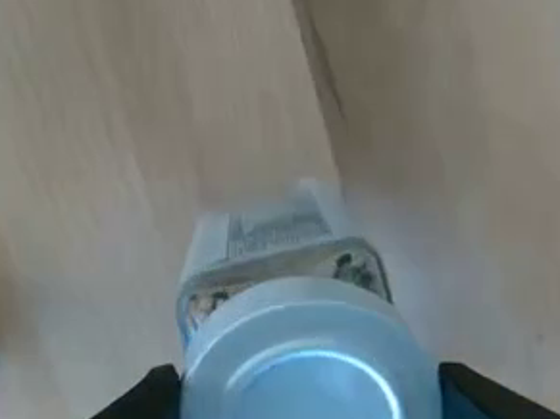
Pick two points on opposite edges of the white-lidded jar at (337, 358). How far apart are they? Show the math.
Actual size ≈ 3.8 cm
Opposite edges: (186, 362), (430, 357)
Size in the image = √((430 − 186)² + (362 − 357)²) = 244 px
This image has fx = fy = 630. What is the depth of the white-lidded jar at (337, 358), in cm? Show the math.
Distance from the camera = focal length × actual size / size in the image = 630 × 3.8 / 244 = 9.8 cm
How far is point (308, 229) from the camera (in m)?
0.146
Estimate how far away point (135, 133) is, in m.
0.214
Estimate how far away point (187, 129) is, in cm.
21.3
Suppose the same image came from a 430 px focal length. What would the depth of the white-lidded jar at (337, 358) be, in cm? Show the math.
Distance from the camera = focal length × actual size / size in the image = 430 × 3.8 / 244 = 6.7 cm
